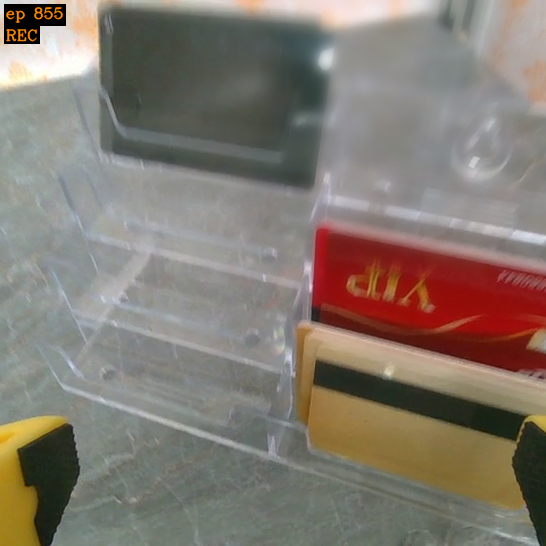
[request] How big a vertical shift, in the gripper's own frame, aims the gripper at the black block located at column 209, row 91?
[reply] up 6.0 centimetres
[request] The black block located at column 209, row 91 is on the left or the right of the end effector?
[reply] left
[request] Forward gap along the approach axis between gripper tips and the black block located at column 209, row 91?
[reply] 10.0 centimetres
